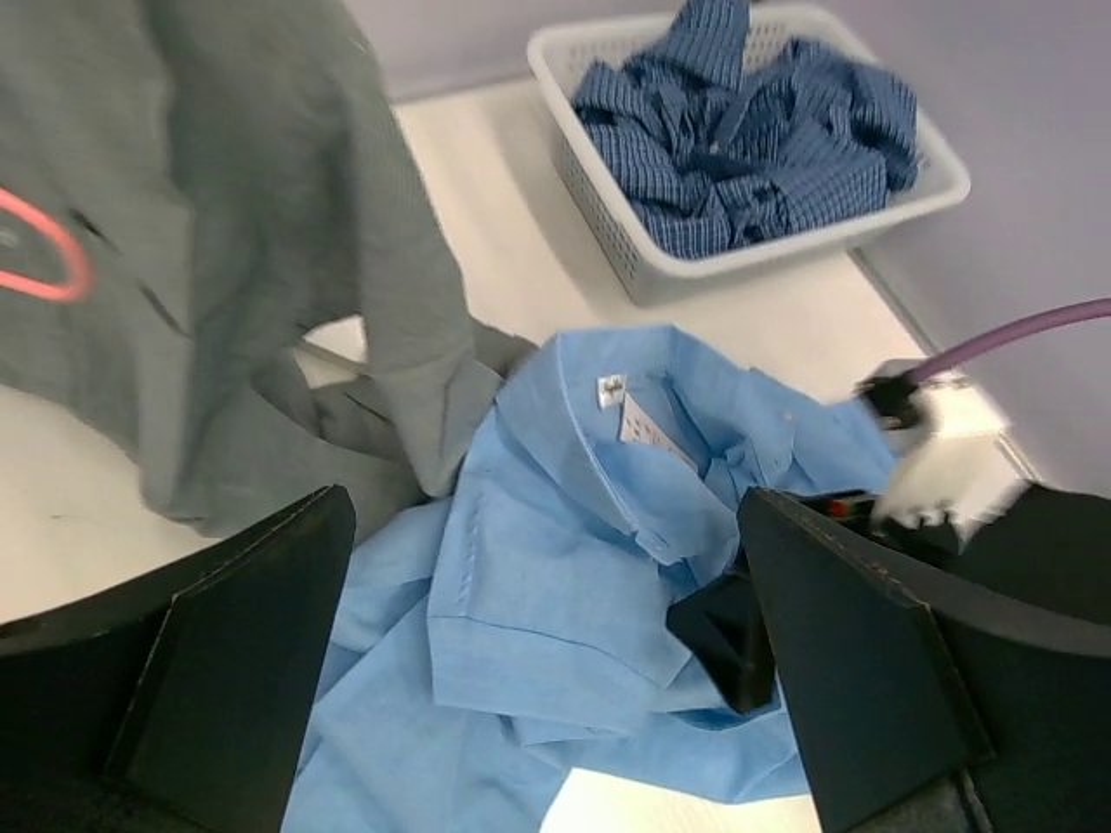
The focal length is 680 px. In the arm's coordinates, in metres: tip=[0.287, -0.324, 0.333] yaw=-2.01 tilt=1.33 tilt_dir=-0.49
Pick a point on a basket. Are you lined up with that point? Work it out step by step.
Basket: pixel (653, 276)
Where the gripper would land if it went straight down: (459, 649)
Gap right in the picture ≈ 0.130 m
Gap up in the picture ≈ 0.283 m
Picture right, in the arm's axes = (cos(yaw), sin(yaw)) = (cos(-2.01), sin(-2.01)) = (-0.425, -0.905)
Picture up, in the arm's axes = (-sin(yaw), cos(yaw)) = (0.905, -0.425)
Move = gap right × picture right + gap up × picture up = 0.130 × (-0.425, -0.905) + 0.283 × (0.905, -0.425) = (0.201, -0.238) m
Target = tip + move = (0.287, -0.324) + (0.201, -0.238) = (0.488, -0.562) m
Length of the move = √(0.201² + (-0.238)²) = 0.312 m
Lined up (within 0.02 m)? 0.312 ≥ 0.02, so no
